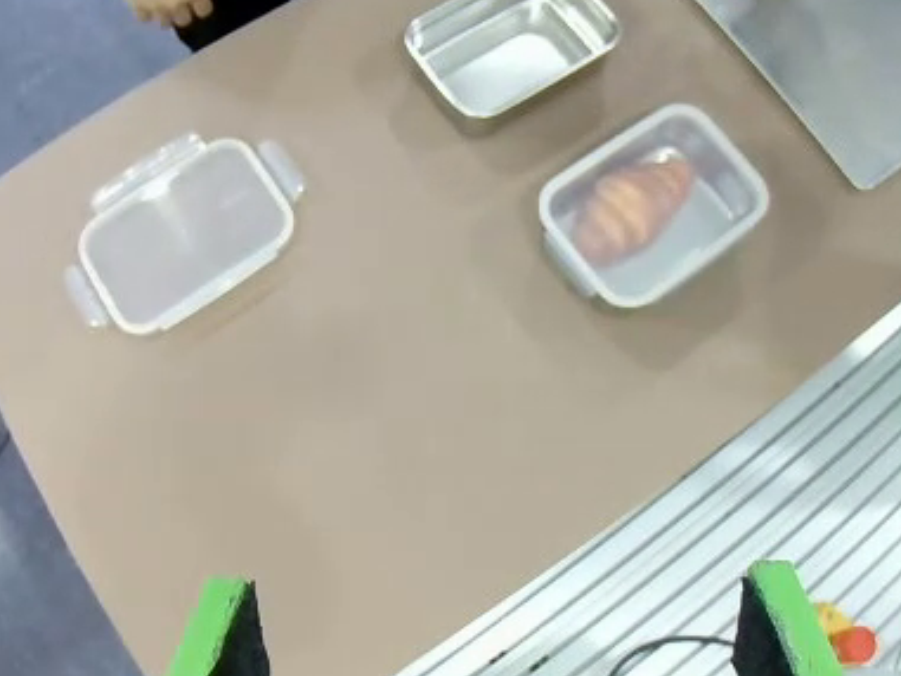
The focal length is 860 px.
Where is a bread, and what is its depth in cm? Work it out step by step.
Pixel: (630, 206)
Edges: (603, 176), (660, 233)
Size in pixels = sqrt((660 - 603)**2 + (233 - 176)**2) = 81 px
Real size ~ 7.3 cm
Distance from the camera = focal length * real size / size in pixels = 860 * 7.3 / 81 = 77.5 cm
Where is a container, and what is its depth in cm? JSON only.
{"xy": [724, 206], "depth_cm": 78.1}
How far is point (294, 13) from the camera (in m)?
0.804
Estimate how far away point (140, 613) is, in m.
0.660
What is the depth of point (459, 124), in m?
0.787
